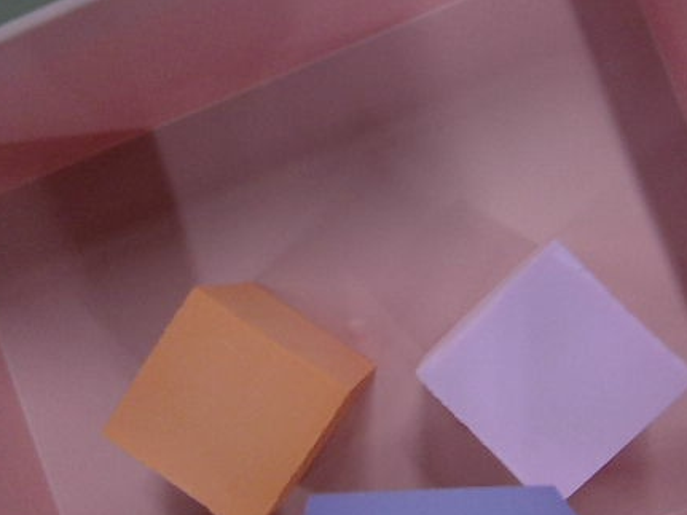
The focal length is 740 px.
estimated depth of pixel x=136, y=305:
30.1 cm.
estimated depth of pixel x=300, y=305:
28.7 cm.
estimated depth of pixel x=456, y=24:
27.9 cm.
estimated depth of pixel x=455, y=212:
27.7 cm.
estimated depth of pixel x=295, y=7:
24.5 cm.
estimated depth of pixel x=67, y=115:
26.5 cm.
